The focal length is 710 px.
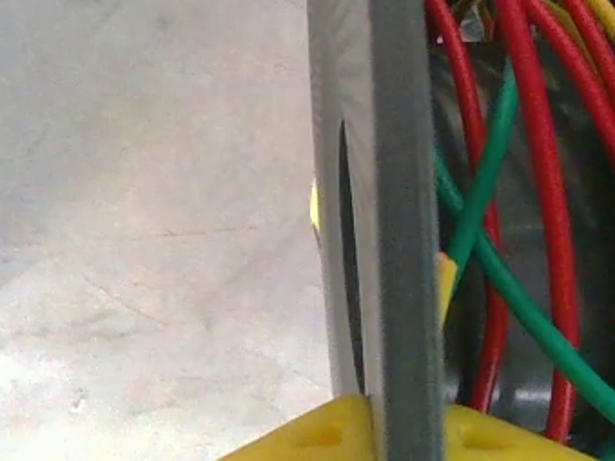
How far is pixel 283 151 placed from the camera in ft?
1.27

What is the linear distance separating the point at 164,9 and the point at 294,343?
0.728 feet

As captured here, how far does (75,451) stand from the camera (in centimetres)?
37.4

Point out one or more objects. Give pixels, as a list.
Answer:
- cables [543, 144]

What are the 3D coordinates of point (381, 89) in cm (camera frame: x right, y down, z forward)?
(0.6, -1.1, 5.3)

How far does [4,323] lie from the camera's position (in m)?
0.33

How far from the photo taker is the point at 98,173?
0.33 m

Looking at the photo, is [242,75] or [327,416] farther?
[242,75]

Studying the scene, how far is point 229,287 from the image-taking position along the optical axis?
40.0 cm

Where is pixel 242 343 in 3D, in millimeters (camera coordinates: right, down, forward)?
(-36, 64, 423)

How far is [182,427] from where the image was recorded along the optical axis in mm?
415

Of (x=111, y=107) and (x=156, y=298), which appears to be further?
(x=156, y=298)

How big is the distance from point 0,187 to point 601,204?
0.26 meters

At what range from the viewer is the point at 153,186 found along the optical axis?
34.5cm

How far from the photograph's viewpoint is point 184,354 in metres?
0.40

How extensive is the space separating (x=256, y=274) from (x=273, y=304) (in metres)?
0.03

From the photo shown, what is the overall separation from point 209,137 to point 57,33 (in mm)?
88

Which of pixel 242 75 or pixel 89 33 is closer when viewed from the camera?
pixel 89 33
